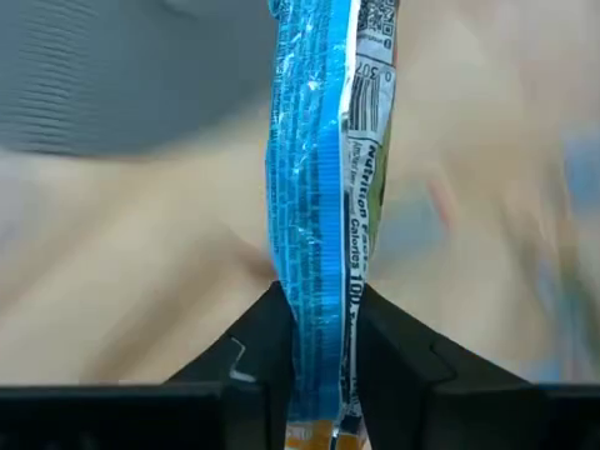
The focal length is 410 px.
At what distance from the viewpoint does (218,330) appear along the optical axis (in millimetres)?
229

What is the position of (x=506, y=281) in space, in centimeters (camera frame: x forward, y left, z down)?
(29.5, -14.8, 4.1)

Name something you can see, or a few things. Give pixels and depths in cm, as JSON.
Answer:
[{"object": "blue-wrapped granola bar", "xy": [319, 164], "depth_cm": 8.1}, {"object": "blue bar", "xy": [316, 344], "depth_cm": 8.0}]

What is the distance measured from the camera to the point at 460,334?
0.27m

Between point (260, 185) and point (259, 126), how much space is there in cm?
4.1

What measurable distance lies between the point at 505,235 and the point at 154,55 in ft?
0.92

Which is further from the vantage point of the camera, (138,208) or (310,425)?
(138,208)

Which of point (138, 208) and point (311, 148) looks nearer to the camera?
point (311, 148)

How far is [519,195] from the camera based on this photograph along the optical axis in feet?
1.05

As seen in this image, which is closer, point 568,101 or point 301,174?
point 301,174

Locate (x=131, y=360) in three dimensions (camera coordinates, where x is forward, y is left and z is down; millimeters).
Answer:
(212, 91, 73)

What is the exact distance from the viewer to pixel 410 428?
0.203 ft

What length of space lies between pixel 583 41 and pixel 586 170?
13.9cm

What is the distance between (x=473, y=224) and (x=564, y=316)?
95mm

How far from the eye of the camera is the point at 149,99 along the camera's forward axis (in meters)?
0.25

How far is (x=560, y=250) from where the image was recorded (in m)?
0.32

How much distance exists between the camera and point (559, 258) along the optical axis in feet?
1.03

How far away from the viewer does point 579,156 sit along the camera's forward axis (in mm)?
350
